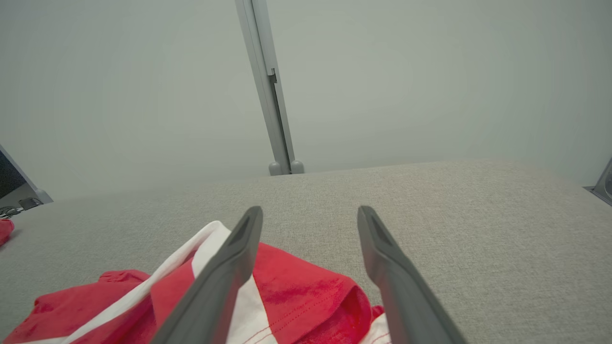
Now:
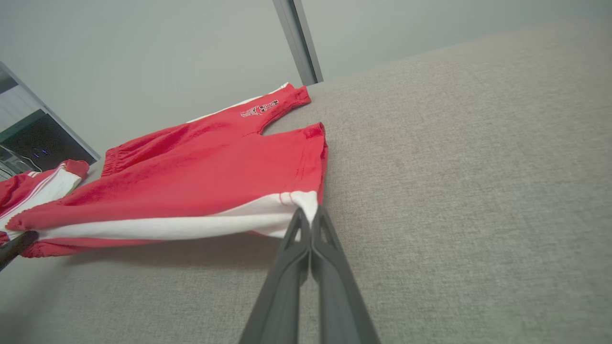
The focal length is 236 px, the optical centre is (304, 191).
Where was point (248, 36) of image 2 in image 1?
[226, 105]
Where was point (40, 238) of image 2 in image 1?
out of view
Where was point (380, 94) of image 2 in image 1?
[342, 224]
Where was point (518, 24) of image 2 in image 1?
[465, 138]
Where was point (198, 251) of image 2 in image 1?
out of view
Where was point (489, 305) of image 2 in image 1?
out of view
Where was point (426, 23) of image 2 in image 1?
[390, 125]
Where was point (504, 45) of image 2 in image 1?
[454, 188]
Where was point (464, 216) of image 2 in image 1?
out of view
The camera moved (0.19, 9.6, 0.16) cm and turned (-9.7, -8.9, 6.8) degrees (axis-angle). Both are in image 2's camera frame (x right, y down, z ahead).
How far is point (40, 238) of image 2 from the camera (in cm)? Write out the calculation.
Match in image 1: out of view, so can't triangulate
Estimated depth ≈ 21.1 cm
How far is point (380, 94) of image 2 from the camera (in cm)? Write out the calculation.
Match in image 1: (342, 224)
Lens distortion: small
With the camera's turn undone = (342, 224) rotated by (9.7, 8.9, -6.8) degrees = (382, 177)
Shift in y = 177 - 94 = 83 px
Pixels from centre = 177 - 191 = -14 px
Depth = (focal length · move down - pixels from centre · move ahead) / shift = (236 · 9.6 - (-14) · 0.16) / 83 = (2265.6 - (-2.24)) / 83 = 2267.84 / 83 = 27.3 cm
